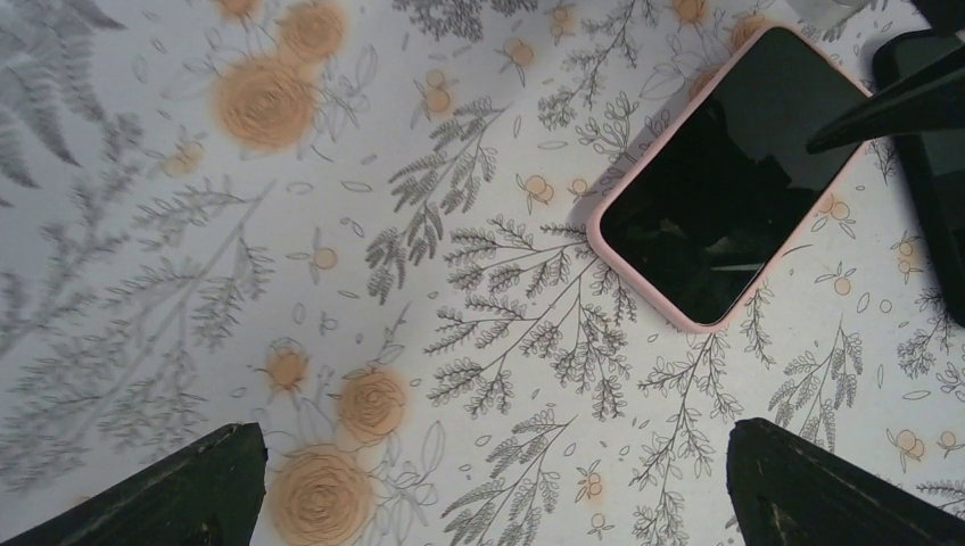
To get to the dark wedge located at x=910, y=100, does the black slab located at x=945, y=205 need to travel up or down in the frame? Return JSON.

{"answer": "up"}

Which sideways direction should the gripper take to stay clear of the black slab located at x=945, y=205? Return JSON.

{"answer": "left"}

Is 0.07 m of forward travel enough to carry the fingertips beyond the point where they line up with the black slab located at x=945, y=205? Return JSON.

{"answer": false}

